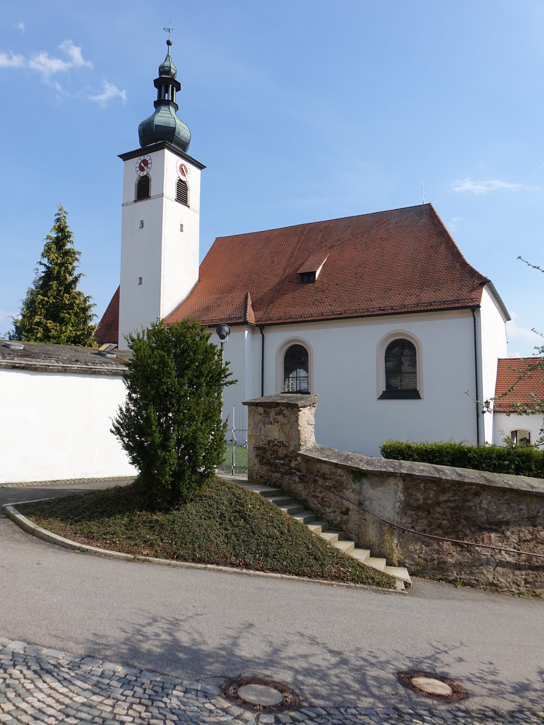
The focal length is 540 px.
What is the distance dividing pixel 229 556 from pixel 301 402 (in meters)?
3.14

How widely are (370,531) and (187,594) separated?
3.65 meters

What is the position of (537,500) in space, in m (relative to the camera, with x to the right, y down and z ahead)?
(3.99, 2.08, 8.06)

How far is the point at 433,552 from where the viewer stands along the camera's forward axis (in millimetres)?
8227

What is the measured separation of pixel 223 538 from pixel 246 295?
15.8 metres

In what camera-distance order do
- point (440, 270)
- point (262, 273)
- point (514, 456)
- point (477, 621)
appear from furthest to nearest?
point (262, 273), point (440, 270), point (514, 456), point (477, 621)

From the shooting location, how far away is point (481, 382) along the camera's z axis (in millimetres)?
17078

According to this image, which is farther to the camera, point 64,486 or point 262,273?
point 262,273

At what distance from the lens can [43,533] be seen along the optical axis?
7.18m

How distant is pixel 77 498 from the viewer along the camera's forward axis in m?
8.77

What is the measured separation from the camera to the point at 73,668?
3.67 meters

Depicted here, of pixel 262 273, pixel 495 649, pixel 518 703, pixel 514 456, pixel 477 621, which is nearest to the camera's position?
pixel 518 703

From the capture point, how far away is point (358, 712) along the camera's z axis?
12.1 feet

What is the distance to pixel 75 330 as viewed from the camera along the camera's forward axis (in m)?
26.5

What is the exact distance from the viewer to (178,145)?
25469 millimetres

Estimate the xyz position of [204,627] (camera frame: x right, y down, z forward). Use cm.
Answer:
(-60, 235, 477)

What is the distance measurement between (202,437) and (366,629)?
3.48 meters

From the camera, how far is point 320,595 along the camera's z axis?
6.27m

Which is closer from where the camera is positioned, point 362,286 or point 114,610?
point 114,610

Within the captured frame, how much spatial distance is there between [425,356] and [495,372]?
4328 millimetres

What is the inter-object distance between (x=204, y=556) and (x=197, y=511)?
911mm

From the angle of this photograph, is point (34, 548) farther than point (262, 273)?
No

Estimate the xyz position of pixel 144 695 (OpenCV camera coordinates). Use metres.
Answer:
(-0.82, 2.15, 3.46)
